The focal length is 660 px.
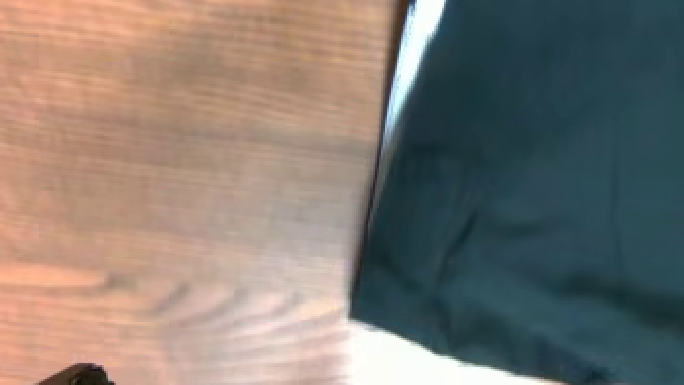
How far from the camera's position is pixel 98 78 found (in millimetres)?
344

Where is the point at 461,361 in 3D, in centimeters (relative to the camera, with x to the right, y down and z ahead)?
(6.8, 9.6, 37.4)

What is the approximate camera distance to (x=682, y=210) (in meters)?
0.328

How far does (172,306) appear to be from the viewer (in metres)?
0.384

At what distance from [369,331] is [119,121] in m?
0.173

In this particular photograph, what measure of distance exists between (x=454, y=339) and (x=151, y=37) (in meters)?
0.223

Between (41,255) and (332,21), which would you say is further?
(41,255)

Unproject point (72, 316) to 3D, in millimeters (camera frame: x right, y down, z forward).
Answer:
(-148, 69, 393)

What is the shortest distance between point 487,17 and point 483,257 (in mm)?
125

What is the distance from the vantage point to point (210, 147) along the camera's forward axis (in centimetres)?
35.0

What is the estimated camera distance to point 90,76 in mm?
345

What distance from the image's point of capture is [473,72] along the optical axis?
0.320 metres

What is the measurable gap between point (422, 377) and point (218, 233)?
5.55 inches

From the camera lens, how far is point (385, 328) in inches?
14.60

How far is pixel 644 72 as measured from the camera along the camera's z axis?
1.014 feet

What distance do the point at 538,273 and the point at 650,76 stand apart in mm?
118

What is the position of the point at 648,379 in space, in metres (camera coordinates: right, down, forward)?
(0.176, 0.108, 0.362)

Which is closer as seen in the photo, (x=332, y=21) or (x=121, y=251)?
(x=332, y=21)

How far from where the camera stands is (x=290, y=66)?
0.331m

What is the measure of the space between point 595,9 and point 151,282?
0.274m
